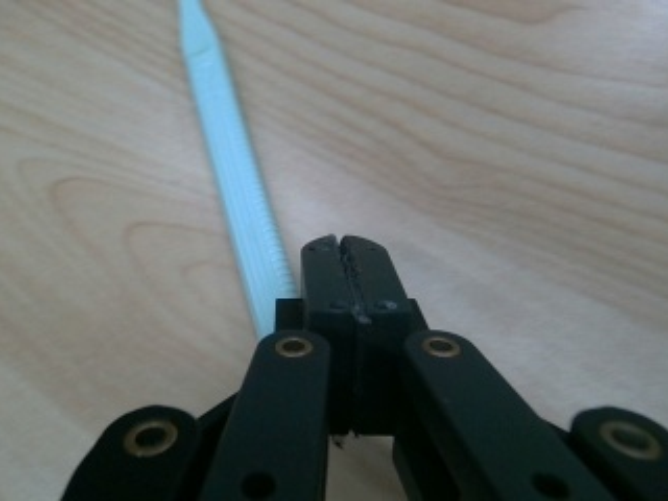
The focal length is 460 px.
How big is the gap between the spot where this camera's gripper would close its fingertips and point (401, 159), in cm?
3.9

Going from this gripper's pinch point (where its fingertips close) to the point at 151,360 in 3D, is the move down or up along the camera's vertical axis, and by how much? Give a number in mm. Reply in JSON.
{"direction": "down", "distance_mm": 21}

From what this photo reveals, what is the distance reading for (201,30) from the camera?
5.67 inches

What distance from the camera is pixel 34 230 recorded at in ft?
0.407

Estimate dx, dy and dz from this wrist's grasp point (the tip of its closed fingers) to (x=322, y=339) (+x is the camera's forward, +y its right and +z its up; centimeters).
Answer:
(-3.9, -0.3, -0.8)

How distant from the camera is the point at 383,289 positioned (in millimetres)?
82

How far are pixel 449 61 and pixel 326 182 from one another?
54mm

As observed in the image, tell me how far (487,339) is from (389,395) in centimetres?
4.3

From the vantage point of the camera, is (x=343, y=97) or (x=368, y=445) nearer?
(x=368, y=445)

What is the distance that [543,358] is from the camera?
109 millimetres

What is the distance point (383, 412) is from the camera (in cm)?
7.9

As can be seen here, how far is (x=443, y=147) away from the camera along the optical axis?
0.128 metres

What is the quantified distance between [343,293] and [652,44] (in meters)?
0.126

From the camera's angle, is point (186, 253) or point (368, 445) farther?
point (186, 253)

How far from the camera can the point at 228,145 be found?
0.420ft

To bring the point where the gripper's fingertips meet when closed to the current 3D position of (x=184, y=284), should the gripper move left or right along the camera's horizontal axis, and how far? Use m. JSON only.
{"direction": "left", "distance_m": 0.041}

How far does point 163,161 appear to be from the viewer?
13.0cm

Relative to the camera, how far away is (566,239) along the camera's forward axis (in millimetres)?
118

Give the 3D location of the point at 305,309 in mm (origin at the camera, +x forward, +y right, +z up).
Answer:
(79, -5, -10)

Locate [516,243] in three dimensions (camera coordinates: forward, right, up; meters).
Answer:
(0.119, 0.046, 0.002)

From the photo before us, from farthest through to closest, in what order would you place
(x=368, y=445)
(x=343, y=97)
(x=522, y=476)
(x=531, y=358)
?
1. (x=343, y=97)
2. (x=531, y=358)
3. (x=368, y=445)
4. (x=522, y=476)

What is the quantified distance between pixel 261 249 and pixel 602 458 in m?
0.083

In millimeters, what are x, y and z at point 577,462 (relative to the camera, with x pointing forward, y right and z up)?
(51, 27, -23)

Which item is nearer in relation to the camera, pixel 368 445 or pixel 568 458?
pixel 568 458

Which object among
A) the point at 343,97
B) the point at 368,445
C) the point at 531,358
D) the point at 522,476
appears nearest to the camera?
the point at 522,476

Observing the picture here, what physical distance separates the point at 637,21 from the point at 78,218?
174mm
